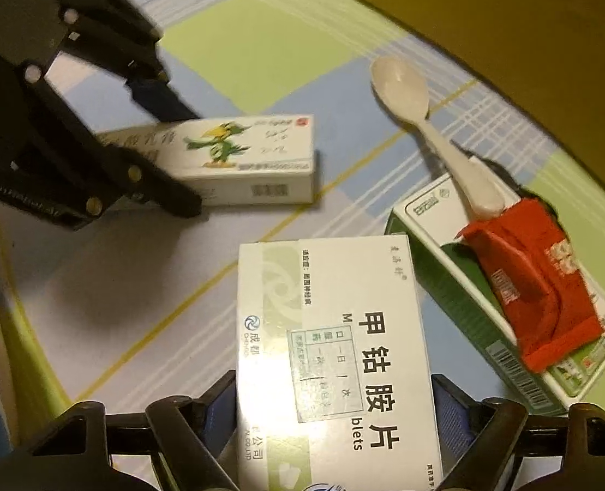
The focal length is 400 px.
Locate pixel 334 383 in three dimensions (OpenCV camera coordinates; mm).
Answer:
(9, 39, 109)

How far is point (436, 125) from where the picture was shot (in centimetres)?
23.2

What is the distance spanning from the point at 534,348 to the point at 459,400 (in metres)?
0.052

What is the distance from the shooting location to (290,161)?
187 millimetres

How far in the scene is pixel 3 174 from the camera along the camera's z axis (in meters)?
0.090

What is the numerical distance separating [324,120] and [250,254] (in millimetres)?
131

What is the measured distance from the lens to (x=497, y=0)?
194 millimetres

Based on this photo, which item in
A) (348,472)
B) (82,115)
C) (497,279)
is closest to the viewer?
(348,472)

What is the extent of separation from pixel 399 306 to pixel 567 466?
0.072 meters

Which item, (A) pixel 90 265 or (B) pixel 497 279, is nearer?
(B) pixel 497 279

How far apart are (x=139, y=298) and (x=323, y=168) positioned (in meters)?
0.117

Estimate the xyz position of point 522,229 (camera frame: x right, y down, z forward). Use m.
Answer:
(0.084, -0.008, 0.141)

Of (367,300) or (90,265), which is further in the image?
(90,265)

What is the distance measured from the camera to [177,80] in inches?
10.25

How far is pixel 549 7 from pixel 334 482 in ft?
0.803

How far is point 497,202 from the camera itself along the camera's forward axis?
0.155 meters

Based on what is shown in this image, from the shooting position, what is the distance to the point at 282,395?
0.109 meters

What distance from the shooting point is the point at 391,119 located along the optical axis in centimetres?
23.3

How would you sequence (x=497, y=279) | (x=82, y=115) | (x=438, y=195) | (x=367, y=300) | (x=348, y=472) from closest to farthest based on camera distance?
(x=348, y=472) < (x=367, y=300) < (x=497, y=279) < (x=438, y=195) < (x=82, y=115)

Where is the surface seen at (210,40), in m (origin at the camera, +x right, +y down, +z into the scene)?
(-0.073, -0.159, 0.281)

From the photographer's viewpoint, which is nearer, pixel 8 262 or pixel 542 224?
pixel 542 224

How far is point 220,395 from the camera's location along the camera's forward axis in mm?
105

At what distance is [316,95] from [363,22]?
9.9 cm
